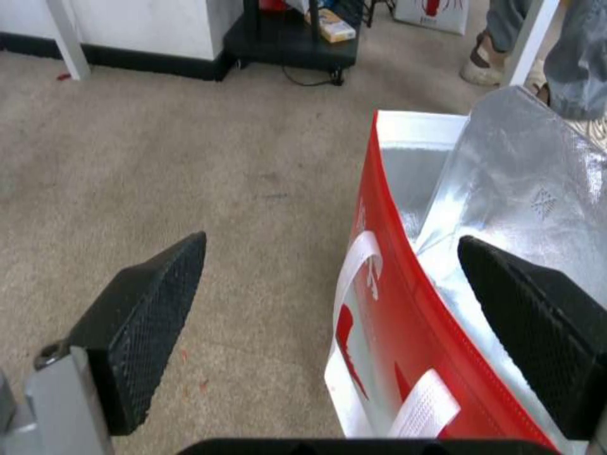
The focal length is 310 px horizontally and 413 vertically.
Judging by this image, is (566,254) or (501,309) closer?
(501,309)

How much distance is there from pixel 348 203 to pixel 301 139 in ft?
0.715

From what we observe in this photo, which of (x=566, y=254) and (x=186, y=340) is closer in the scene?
(x=566, y=254)

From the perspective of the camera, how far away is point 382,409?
0.260 meters

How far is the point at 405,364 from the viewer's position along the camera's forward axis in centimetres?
22.0

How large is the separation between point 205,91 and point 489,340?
871 millimetres

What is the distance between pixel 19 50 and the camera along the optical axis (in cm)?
103.5

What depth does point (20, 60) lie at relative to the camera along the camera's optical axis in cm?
101.1

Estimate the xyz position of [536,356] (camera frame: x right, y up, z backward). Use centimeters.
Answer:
(6.4, -2.6, -8.3)

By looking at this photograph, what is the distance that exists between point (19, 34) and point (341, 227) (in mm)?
1191

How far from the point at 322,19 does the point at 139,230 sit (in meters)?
0.767

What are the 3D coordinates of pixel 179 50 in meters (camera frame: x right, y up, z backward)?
(-0.385, 0.417, -0.947)

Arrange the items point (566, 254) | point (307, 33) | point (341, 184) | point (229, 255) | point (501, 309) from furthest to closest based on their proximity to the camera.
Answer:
point (307, 33)
point (341, 184)
point (229, 255)
point (566, 254)
point (501, 309)

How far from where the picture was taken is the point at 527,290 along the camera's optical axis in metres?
0.086

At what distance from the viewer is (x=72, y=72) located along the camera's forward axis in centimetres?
95.5

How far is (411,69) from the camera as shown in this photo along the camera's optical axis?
1.082 meters

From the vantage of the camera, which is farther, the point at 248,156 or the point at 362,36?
the point at 362,36

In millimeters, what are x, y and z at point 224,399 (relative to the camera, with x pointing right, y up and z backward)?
(-111, -178, -428)

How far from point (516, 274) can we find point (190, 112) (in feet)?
2.972

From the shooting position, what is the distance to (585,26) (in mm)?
652

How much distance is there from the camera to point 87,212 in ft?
2.092

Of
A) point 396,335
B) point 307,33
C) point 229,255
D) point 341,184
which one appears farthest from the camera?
point 307,33

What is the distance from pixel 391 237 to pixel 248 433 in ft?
0.984
